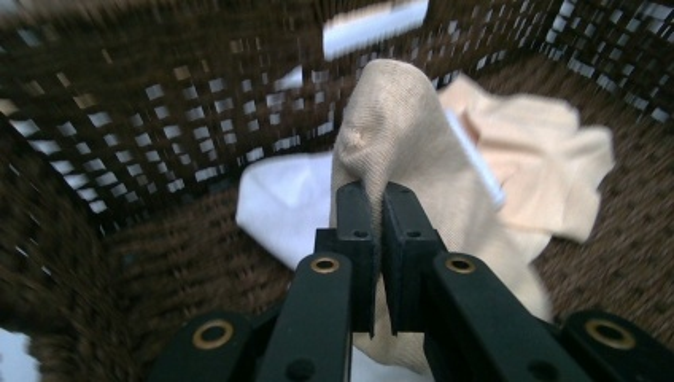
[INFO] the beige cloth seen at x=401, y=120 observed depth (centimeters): 11.0
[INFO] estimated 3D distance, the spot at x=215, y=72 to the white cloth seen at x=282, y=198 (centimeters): 7.3
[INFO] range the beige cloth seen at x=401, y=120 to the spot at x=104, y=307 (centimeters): 14.3
